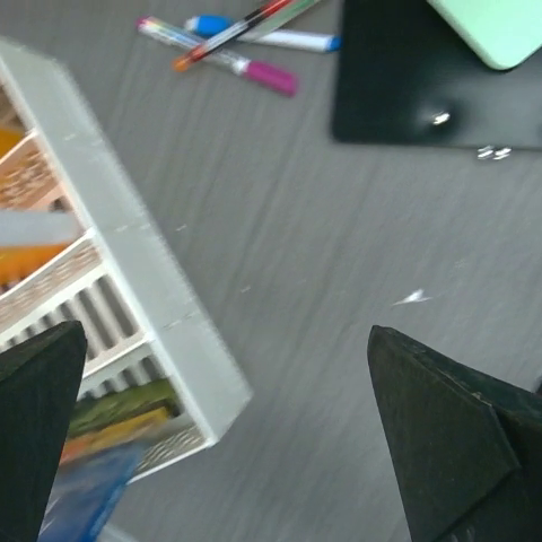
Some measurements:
Explaining to a person looking back at the camera: is the pink marker at pixel column 261, row 72 on their left or right relative to the dark blue book at pixel column 90, row 480?
Answer: left
To keep a tool well away from the pink marker at pixel column 261, row 72, on which side of the dark blue book at pixel column 90, row 480 should it wait, right or left in the image?
Answer: left
To set a sponge in the opposite half of the image from the part of the white perforated file rack at pixel column 160, row 343, should the robot put it in the right or left half?
Answer: right
If you faced the camera, which of your ears, right or left, would be farther from the white perforated file rack at pixel column 160, row 343?
Answer: left
